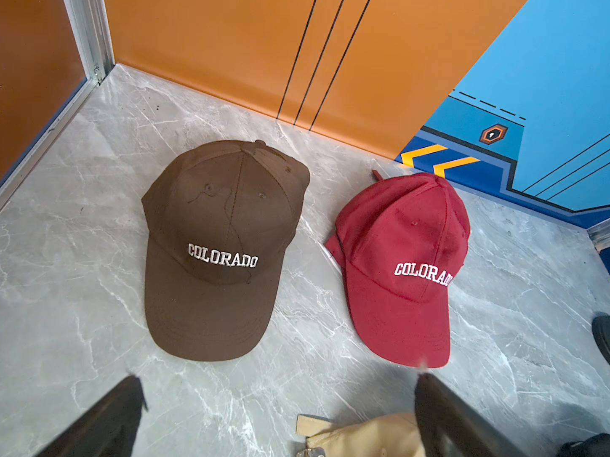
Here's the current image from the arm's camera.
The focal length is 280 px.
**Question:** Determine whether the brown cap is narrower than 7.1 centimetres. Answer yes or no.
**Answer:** no

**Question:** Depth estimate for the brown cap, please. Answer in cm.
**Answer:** 28.2 centimetres

